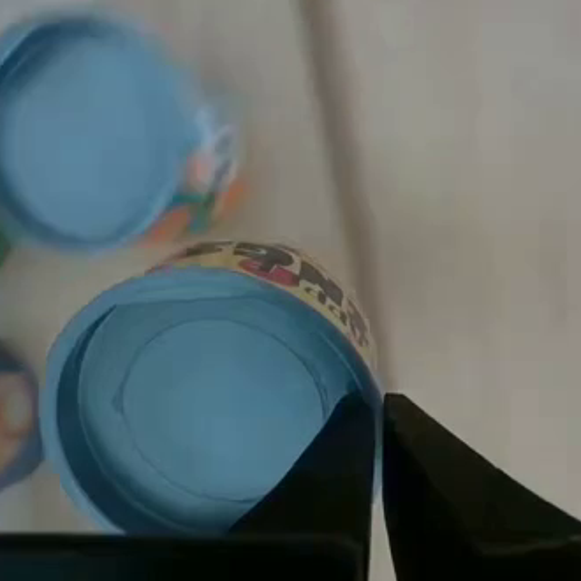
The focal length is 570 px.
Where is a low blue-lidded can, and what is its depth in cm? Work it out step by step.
Pixel: (210, 358)
Opposite edges: (66, 488), (331, 278)
Apparent size = sqrt((331 - 66)**2 + (488 - 278)**2) = 338 px
Real size ~ 6.7 cm
Distance from the camera = focal length * real size / apparent size = 570 * 6.7 / 338 = 11.3 cm
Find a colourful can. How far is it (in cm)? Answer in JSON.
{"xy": [104, 138], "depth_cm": 15.5}
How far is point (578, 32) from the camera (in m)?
0.222
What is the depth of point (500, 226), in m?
0.237
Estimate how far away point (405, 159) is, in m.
0.238
